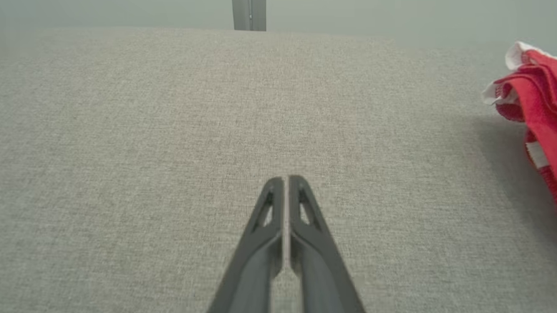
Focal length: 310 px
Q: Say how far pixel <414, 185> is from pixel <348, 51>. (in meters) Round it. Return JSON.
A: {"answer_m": 0.20}
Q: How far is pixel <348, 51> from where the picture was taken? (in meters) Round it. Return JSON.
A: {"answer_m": 0.34}
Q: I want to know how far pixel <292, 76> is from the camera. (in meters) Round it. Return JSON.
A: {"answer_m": 0.29}
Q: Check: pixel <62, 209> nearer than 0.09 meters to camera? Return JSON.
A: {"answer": false}
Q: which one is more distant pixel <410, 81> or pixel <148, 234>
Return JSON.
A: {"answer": "pixel <410, 81>"}
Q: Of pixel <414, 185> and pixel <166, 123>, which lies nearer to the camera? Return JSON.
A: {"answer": "pixel <414, 185>"}
